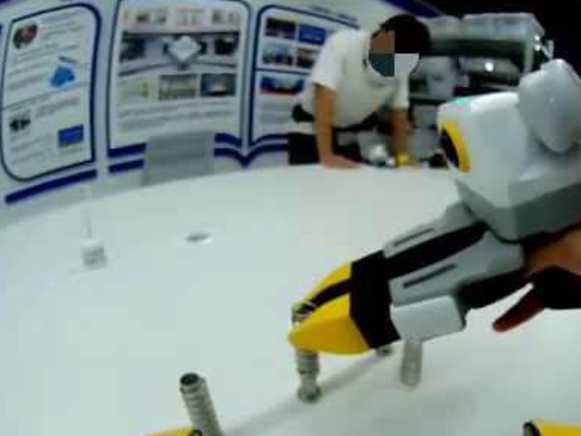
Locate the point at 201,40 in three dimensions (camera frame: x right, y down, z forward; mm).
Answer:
(-662, -1230, 1945)

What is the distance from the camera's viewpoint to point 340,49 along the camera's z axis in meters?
1.266

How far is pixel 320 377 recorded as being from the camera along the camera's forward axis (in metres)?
0.222

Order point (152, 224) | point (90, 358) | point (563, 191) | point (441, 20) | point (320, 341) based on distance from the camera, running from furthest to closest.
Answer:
point (441, 20)
point (152, 224)
point (90, 358)
point (320, 341)
point (563, 191)

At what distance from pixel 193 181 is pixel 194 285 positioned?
0.728 metres

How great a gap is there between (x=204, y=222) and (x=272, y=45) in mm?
2109

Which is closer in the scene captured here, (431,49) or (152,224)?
(152,224)

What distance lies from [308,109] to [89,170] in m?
1.424

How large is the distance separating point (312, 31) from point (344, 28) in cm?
34.5

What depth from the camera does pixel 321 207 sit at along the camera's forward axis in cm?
68.3

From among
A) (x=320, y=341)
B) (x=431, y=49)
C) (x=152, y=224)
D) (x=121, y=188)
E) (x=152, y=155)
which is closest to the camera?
(x=320, y=341)

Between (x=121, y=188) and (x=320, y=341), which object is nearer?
(x=320, y=341)

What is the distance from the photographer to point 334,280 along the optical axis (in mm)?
197

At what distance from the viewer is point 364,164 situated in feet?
4.661

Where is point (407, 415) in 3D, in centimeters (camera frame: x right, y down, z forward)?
(7.5, 13.2, 17.8)

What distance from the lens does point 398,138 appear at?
5.092 feet

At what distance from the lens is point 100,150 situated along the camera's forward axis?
1814mm

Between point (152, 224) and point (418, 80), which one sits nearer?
point (152, 224)

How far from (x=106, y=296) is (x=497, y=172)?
1.321ft

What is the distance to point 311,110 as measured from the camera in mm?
1497

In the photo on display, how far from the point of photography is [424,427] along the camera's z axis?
165mm

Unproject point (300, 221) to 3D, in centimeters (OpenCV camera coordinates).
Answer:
(1.8, 0.5, 59.2)

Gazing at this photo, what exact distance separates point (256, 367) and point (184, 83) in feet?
7.107
